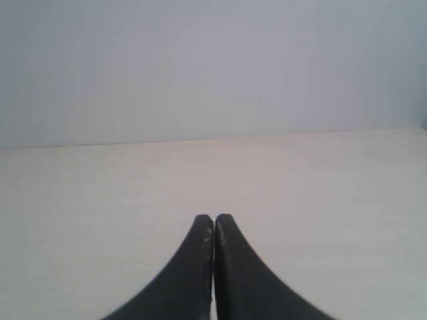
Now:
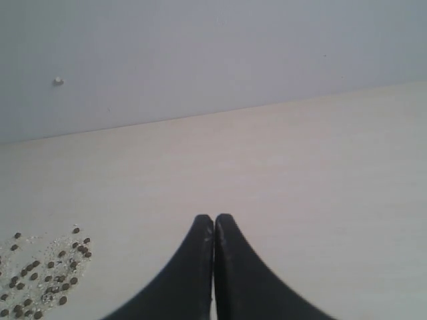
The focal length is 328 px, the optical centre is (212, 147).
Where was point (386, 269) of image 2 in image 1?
hidden
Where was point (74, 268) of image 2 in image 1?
out of view
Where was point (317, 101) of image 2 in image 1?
[247, 141]
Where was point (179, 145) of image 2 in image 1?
[108, 172]
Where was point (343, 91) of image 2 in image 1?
[271, 134]
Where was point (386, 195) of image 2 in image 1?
[299, 235]
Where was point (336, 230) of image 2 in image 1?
hidden
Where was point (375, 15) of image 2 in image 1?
[301, 72]
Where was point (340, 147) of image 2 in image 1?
[264, 187]
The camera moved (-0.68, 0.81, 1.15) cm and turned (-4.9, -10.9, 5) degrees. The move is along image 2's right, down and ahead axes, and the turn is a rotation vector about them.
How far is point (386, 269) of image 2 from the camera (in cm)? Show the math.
In image 1: hidden, so can't triangulate
Depth ≈ 31.3 cm
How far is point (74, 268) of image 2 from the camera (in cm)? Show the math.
In image 1: out of view, so can't triangulate
Depth ≈ 39.7 cm
